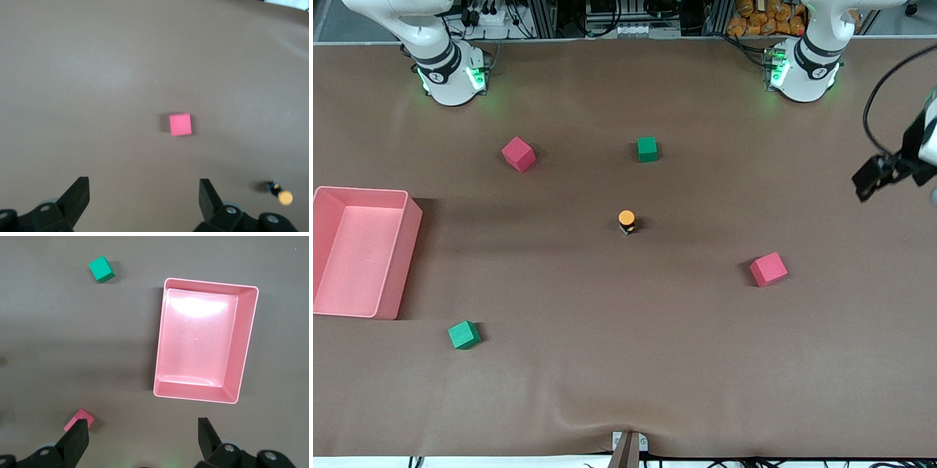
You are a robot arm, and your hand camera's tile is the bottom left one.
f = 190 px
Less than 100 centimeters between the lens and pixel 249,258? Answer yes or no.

Yes

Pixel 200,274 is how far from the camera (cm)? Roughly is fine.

Roughly 56 centimeters

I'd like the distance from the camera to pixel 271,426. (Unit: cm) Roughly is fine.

Roughly 65 centimeters

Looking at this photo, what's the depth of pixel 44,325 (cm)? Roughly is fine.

Roughly 60 centimeters

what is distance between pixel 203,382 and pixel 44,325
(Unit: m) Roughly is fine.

Roughly 0.55 meters

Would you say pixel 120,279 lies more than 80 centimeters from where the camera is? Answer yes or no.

No

